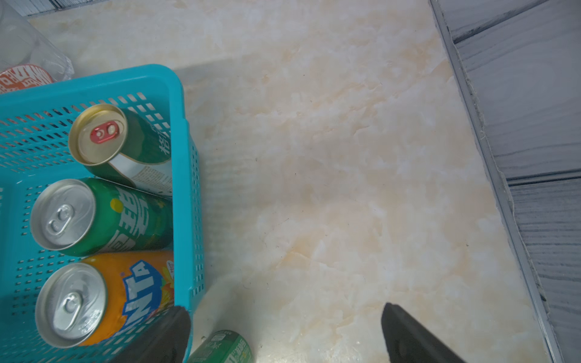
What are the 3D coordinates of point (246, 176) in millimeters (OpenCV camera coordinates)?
(-55, -20, 279)

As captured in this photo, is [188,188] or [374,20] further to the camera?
[374,20]

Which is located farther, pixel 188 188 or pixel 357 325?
pixel 357 325

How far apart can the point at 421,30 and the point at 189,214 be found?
1.290 feet

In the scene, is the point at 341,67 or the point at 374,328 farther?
the point at 341,67

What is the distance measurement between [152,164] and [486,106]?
0.435 metres

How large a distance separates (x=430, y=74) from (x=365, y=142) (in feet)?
0.440

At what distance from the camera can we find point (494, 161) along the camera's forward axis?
270 millimetres

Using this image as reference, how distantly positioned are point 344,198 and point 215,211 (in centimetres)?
17.1

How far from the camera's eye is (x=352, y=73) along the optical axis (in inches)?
11.71

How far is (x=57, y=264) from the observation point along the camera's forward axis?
273 millimetres

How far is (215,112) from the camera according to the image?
30.1 cm

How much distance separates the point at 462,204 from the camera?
0.826ft

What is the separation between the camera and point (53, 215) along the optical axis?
16.2cm

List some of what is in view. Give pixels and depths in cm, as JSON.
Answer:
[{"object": "gold-topped green can", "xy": [122, 141], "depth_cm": 17.1}, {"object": "orange can", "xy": [103, 302], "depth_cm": 14.8}]

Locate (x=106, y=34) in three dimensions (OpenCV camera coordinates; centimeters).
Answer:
(-30.8, -25.2, 34.9)

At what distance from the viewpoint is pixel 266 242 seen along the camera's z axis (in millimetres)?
260

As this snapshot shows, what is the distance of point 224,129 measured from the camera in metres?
0.294
